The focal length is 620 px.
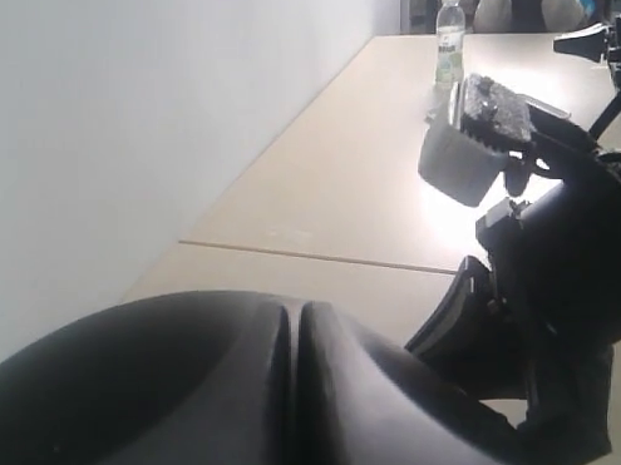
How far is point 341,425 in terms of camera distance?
0.074 metres

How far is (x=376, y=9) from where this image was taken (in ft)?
5.215

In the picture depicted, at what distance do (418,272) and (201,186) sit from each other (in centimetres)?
32.2

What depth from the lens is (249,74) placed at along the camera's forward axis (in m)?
0.961

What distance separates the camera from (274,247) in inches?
31.61

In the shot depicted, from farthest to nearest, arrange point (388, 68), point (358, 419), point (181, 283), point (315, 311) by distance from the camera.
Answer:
point (388, 68), point (181, 283), point (315, 311), point (358, 419)

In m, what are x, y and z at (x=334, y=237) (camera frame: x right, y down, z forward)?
(0.031, 0.006, 0.805)

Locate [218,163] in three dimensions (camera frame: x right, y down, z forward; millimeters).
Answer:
(-132, -100, 885)

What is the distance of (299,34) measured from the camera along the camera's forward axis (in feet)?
3.723

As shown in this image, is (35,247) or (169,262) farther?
(169,262)

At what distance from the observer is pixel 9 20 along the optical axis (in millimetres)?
524

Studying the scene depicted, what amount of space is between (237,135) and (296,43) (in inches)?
11.26

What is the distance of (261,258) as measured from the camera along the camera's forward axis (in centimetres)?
78.1

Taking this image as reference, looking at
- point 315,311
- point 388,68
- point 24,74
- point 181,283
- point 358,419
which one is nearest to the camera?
point 358,419

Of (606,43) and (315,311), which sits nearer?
(315,311)

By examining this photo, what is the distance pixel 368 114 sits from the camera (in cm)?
115.0

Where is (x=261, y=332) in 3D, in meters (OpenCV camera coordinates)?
(-0.008, 0.016, 0.101)

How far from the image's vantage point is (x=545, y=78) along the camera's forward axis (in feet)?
4.028

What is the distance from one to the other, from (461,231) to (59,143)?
475mm

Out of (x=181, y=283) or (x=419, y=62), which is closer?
(x=181, y=283)

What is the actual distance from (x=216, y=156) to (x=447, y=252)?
0.354 meters

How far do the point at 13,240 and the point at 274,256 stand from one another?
32.0cm

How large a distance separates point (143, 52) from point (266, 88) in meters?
0.346
